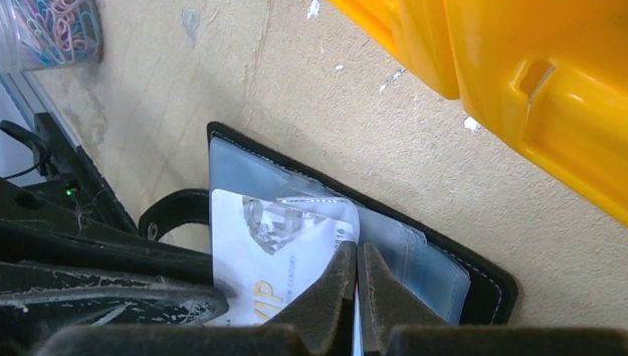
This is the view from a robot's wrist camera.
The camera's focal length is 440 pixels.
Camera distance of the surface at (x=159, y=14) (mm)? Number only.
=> 236
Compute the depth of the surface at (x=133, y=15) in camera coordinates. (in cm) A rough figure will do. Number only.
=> 26
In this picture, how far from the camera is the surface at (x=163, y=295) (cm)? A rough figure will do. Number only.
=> 16
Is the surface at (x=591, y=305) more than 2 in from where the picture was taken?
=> Yes.
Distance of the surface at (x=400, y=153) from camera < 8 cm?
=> No.
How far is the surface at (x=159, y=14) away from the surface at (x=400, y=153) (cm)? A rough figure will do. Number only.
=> 16
